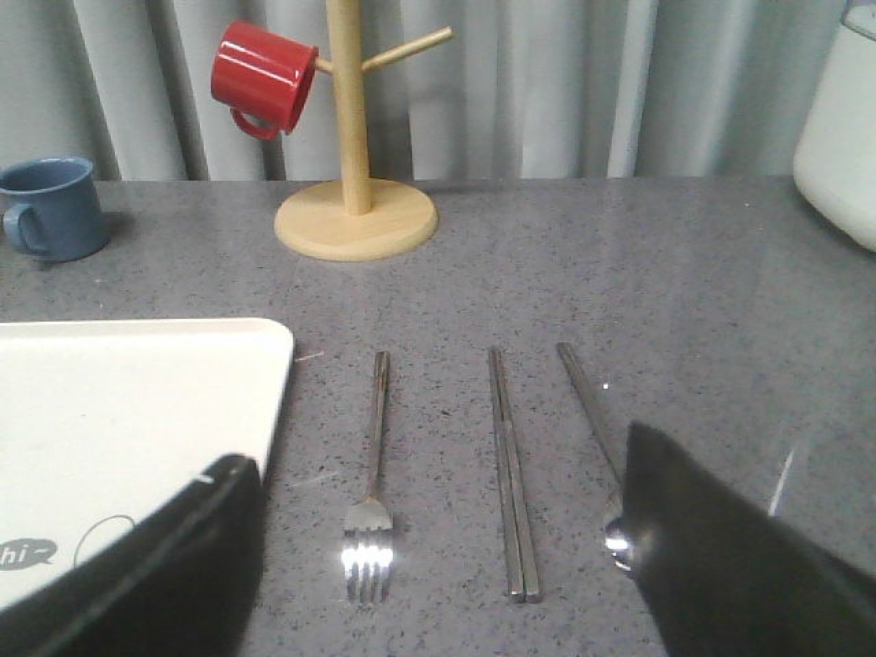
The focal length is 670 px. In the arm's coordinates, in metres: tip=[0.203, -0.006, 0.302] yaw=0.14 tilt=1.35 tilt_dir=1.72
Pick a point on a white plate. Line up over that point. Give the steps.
White plate: pixel (117, 409)
Where the gripper would land: below the image
Error right in the image ≈ -0.211 m
Error up in the image ≈ 0.235 m
Image right, in the arm's axes = (cos(yaw), sin(yaw)) = (cos(0.14), sin(0.14)) = (0.990, 0.140)
Image up, in the arm's axes = (-sin(yaw), cos(yaw)) = (-0.140, 0.990)
Move = error right × image right + error up × image up = -0.211 × (0.990, 0.140) + 0.235 × (-0.140, 0.990) = (-0.242, 0.203) m
Goal = tip + move = (0.203, -0.006) + (-0.242, 0.203) = (-0.039, 0.197) m
Length of the move = √((-0.242)² + 0.203²) = 0.316 m
Lined up before moving (within 0.02 m)? 0.316 ≥ 0.02, so no
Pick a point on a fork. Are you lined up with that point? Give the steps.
Fork: pixel (366, 555)
Where the gripper would land: below the image
Error right in the image ≈ -0.050 m
Error up in the image ≈ 0.132 m
Image right, in the arm's axes = (cos(yaw), sin(yaw)) = (cos(0.14), sin(0.14)) = (0.990, 0.140)
Image up, in the arm's axes = (-sin(yaw), cos(yaw)) = (-0.140, 0.990)
Move = error right × image right + error up × image up = -0.050 × (0.990, 0.140) + 0.132 × (-0.140, 0.990) = (-0.068, 0.124) m
Goal = tip + move = (0.203, -0.006) + (-0.068, 0.124) = (0.135, 0.118) m
Length of the move = √((-0.068)² + 0.124²) = 0.141 m
Lined up (within 0.02 m)? 0.141 ≥ 0.02, so no
